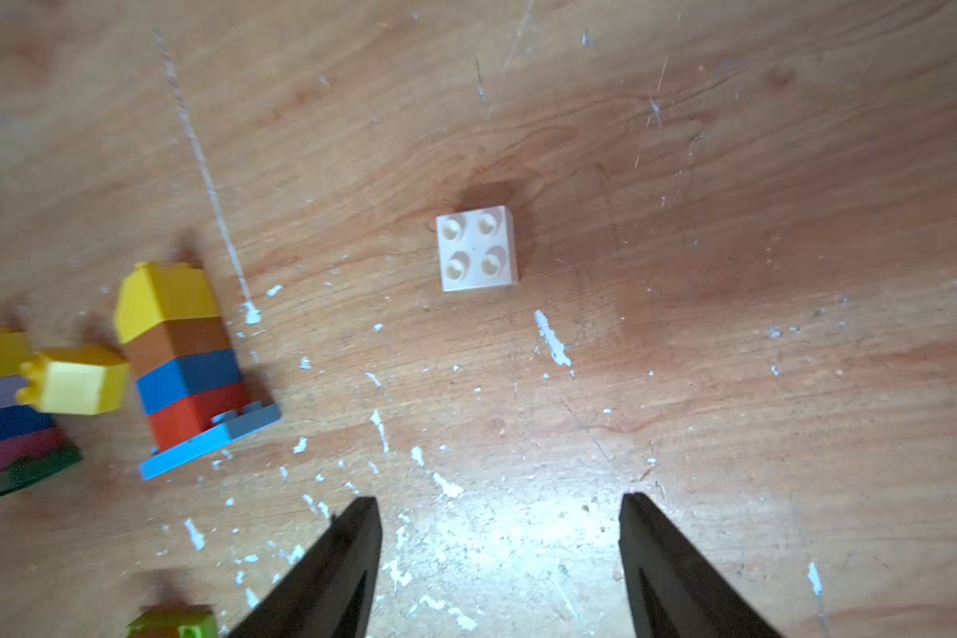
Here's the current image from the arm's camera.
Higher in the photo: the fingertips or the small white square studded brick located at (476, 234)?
In the photo, the small white square studded brick located at (476, 234) appears higher than the fingertips.
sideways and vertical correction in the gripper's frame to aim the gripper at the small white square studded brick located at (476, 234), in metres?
The in-plane displacement from the gripper axis to the small white square studded brick located at (476, 234) amounts to 0.011 metres left and 0.045 metres up.
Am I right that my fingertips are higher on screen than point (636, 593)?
Yes.
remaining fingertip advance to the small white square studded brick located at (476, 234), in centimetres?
Approximately 9.2 centimetres.
